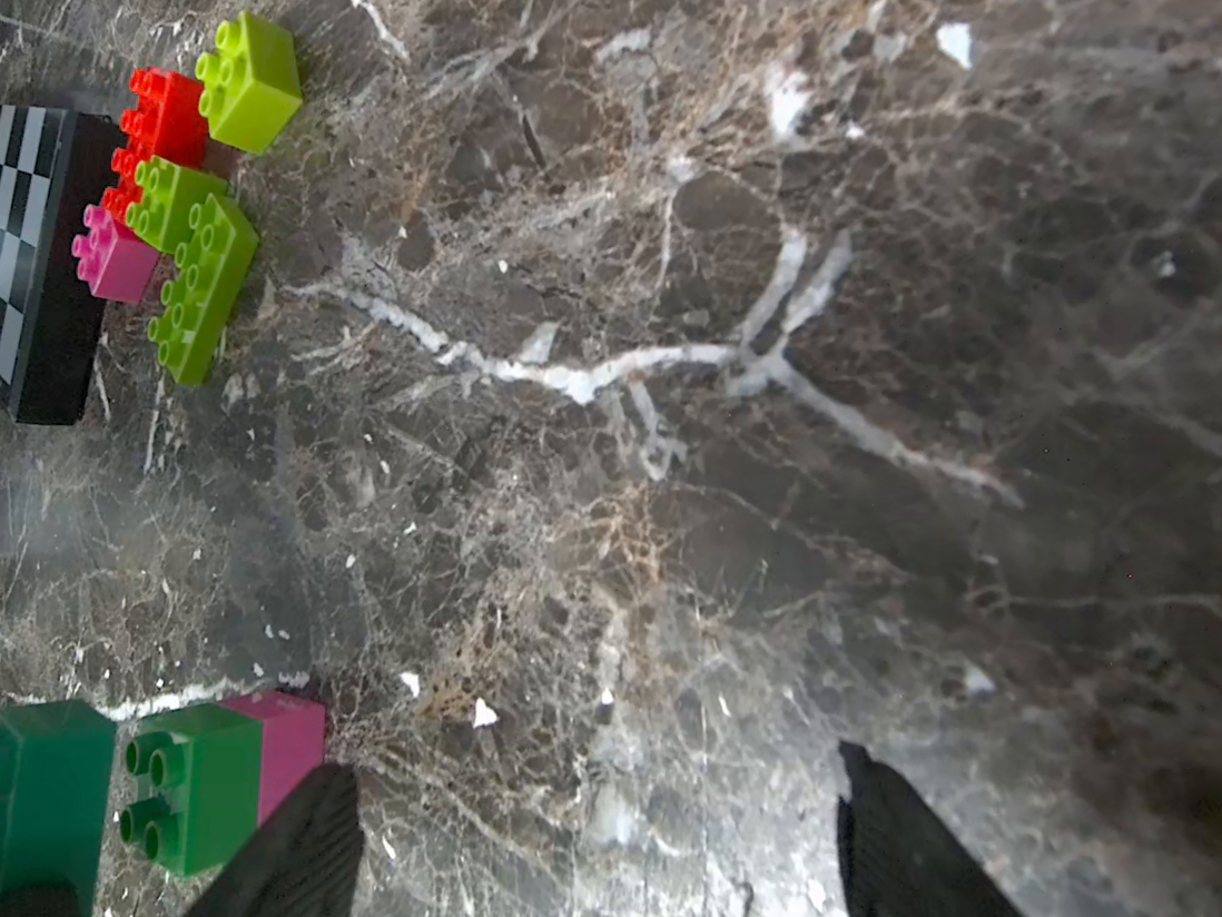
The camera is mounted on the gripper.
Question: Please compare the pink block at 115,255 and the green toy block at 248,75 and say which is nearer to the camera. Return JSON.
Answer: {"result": "green toy block"}

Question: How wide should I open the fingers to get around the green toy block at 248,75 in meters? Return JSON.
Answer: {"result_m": 0.035}

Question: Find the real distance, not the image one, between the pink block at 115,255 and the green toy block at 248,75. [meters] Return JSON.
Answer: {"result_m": 0.124}

